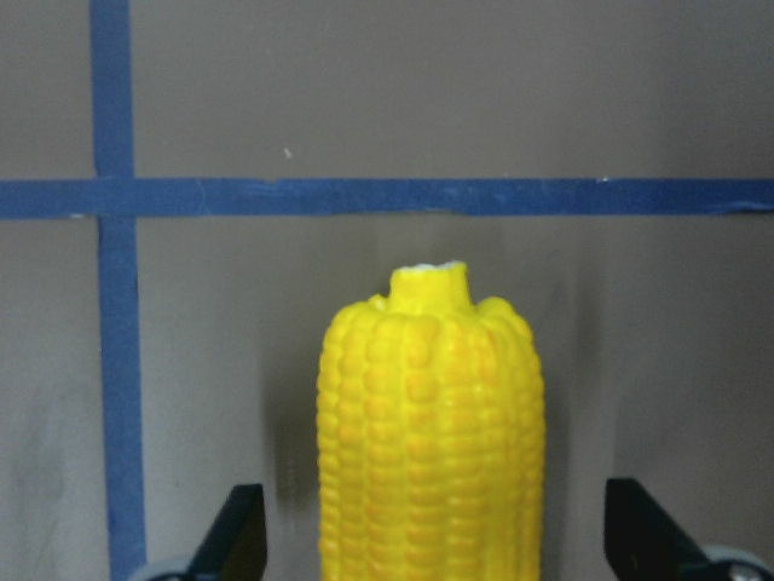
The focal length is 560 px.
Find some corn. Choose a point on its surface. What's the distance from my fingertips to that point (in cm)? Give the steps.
Where the fingertips would meet: pixel (431, 494), depth ≈ 16.0 cm
Corn: pixel (431, 426), depth ≈ 11.1 cm
Forward = object depth − fingertip depth = 11.1 − 16.0 = -4.9 cm
Right of the fingertips ≈ -0.4 cm
Down from the fingertips ≈ -3.1 cm
Straight-line distance = √(forward² + right² + down²) = √((-4.9)² + (-0.4)² + (-3.1)²) = 5.8 cm
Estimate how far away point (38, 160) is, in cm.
14.4
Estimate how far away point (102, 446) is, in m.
0.150
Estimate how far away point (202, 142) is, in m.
0.146
